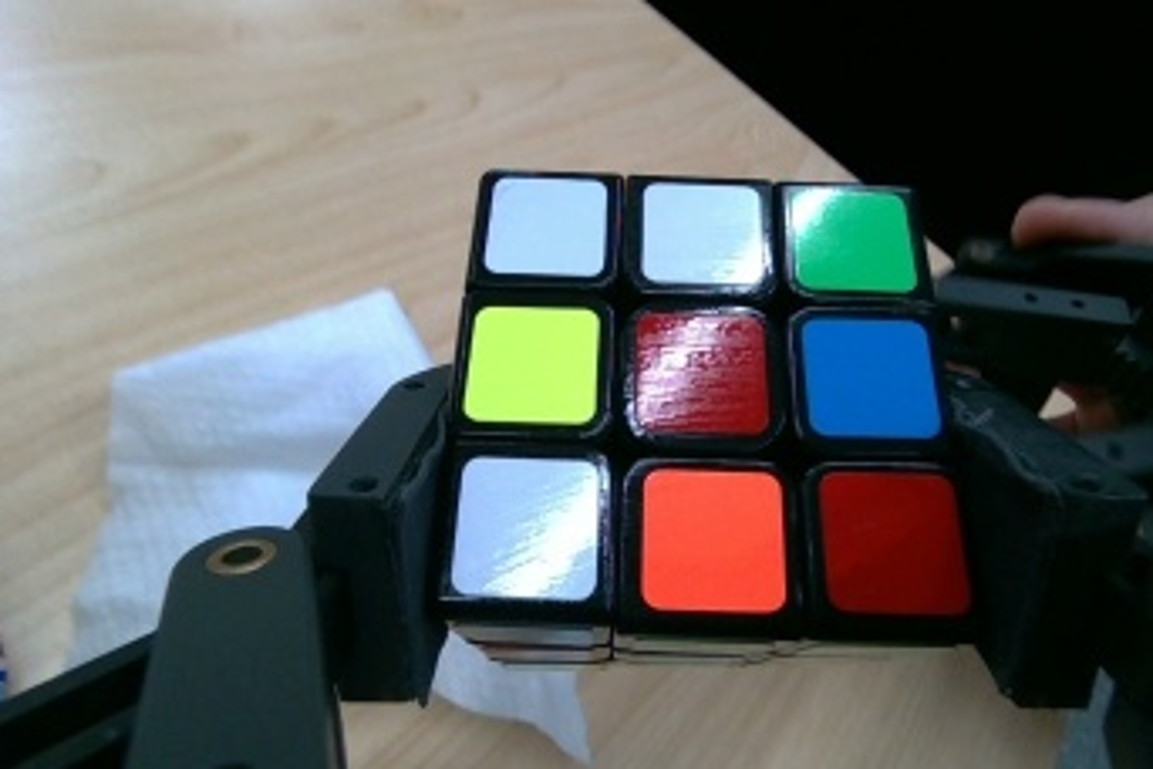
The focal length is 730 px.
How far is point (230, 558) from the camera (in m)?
0.071
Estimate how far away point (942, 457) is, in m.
0.084
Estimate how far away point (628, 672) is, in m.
0.200
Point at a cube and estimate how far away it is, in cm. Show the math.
Position in the image: (706, 413)
Opposite edges: (449, 414), (945, 431)
Span in the image = sqrt((945 - 449)^2 + (431 - 414)^2) = 496 px
True span: about 5.8 cm
Depth = focal length * true span / span in the image = 730 * 5.8 / 496 = 8.5 cm
